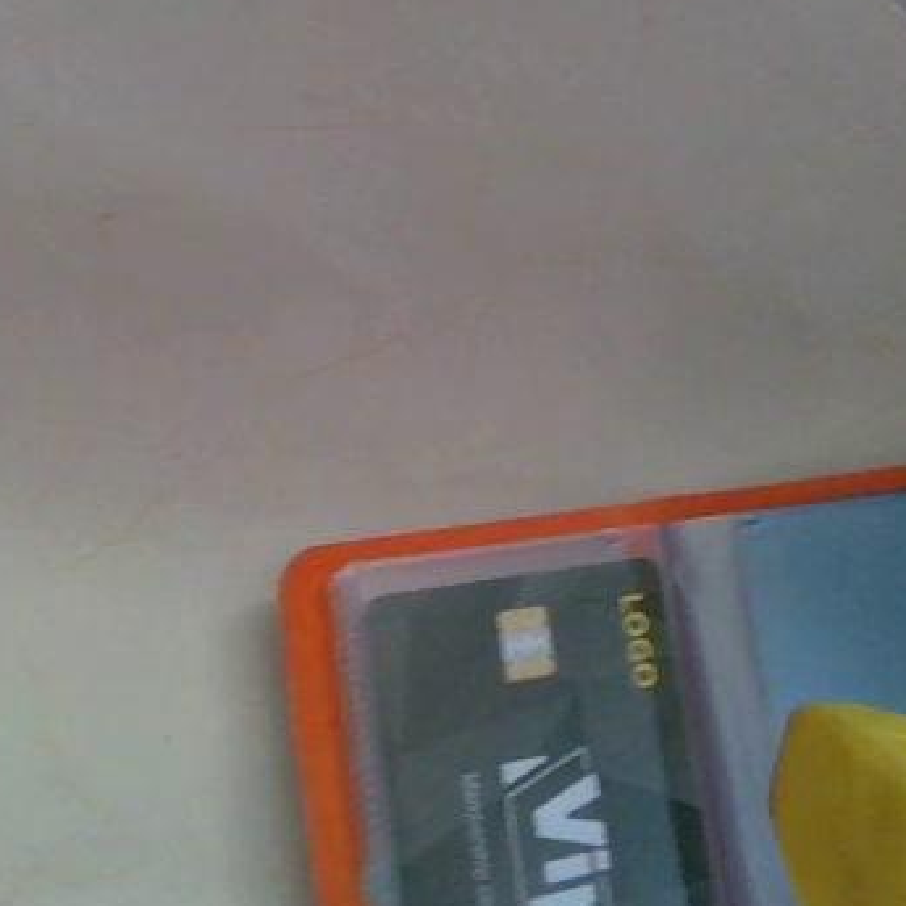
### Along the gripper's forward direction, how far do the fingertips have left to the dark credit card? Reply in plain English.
Along the tool axis, the dark credit card sits beyond the tool tip by 4.5 centimetres.

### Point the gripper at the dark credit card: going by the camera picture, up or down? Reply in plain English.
For pointing at the dark credit card, the required shift in the wrist image is down.

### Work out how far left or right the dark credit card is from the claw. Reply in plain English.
Measured sideways from the fingers, the position of the dark credit card is 3.6 centimetres to the right.

